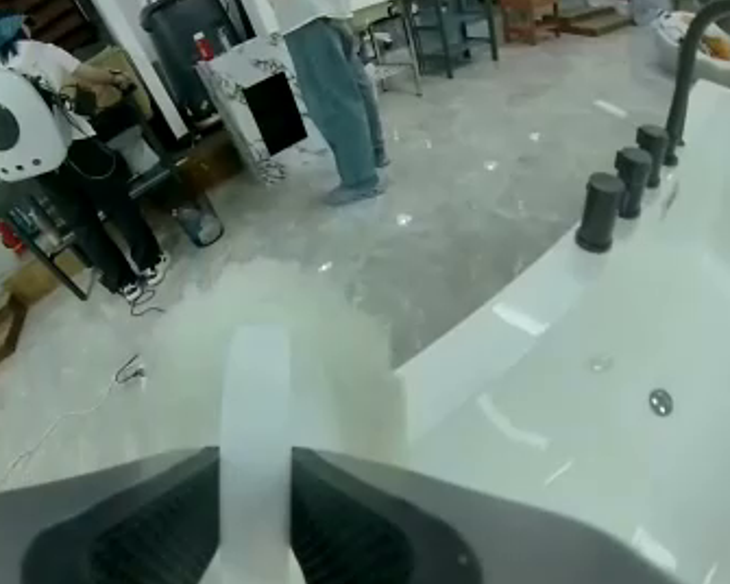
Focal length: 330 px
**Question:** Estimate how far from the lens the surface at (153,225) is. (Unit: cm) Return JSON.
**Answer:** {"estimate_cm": 195.9}

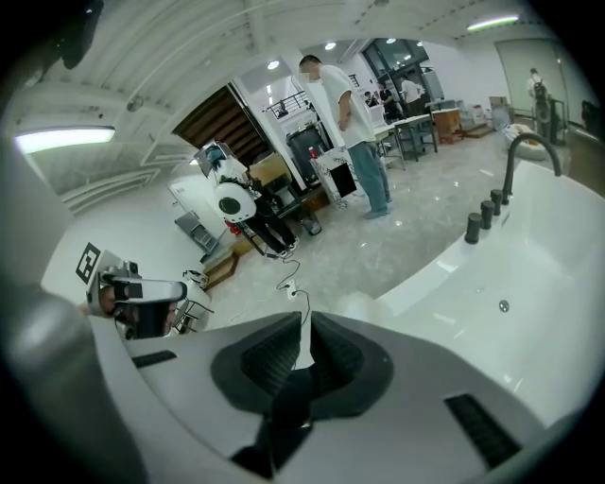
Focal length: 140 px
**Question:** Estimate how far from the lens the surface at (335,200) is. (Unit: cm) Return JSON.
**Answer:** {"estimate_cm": 204.7}

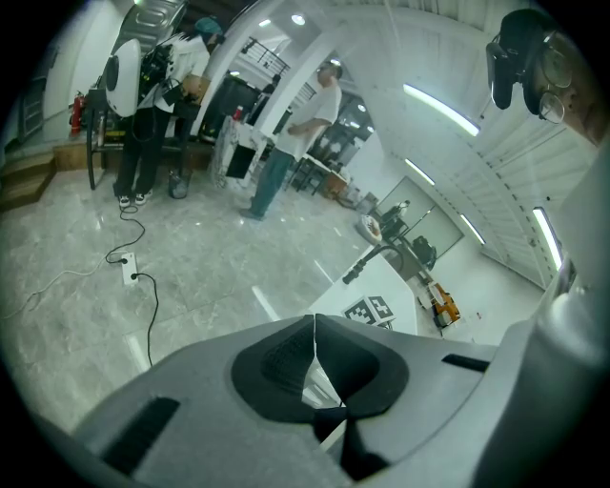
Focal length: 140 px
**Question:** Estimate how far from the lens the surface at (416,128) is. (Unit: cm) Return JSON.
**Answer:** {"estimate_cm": 228.4}

